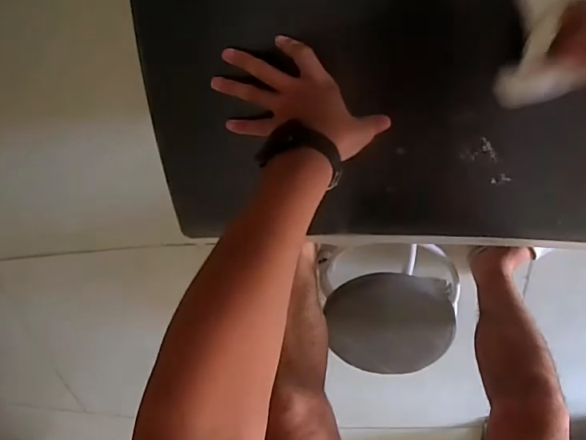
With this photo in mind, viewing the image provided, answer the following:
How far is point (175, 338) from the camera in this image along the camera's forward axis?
1.020 feet

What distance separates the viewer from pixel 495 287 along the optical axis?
34.68 inches

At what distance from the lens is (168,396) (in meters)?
0.279

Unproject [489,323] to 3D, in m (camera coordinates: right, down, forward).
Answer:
(0.344, 0.180, 0.801)

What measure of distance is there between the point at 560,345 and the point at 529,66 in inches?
47.87

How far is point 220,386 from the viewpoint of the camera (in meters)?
0.287

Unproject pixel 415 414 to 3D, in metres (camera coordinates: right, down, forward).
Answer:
(0.403, 0.657, 1.539)

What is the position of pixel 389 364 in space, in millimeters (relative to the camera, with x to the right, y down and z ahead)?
(204, 308, 1008)

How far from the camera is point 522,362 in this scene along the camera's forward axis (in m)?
0.654

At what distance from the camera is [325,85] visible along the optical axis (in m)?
0.478

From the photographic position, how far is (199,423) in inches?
10.62

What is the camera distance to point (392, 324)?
934 mm

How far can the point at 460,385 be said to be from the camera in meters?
1.423
